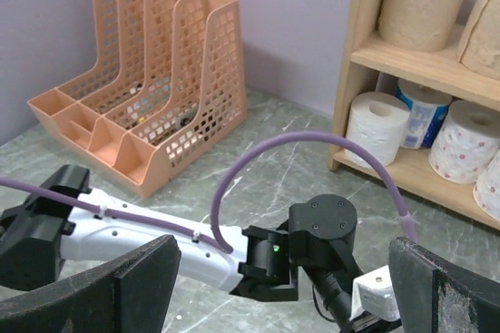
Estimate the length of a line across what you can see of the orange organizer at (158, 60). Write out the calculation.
True size ~ 36.6 cm
Edge pixels: (97, 47), (238, 124)
Size in the image = sqrt((238 - 97)**2 + (124 - 47)**2) = 161 px
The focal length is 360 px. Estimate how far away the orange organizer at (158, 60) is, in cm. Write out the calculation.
Distance = focal length * true size / size in the image = 360 * 36.6 / 161 = 81.8 cm
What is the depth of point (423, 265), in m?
0.112
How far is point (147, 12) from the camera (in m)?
0.748
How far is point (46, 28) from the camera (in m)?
0.780
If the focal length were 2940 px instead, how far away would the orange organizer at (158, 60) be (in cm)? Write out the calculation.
Distance = focal length * true size / size in the image = 2940 * 36.6 / 161 = 668.3 cm
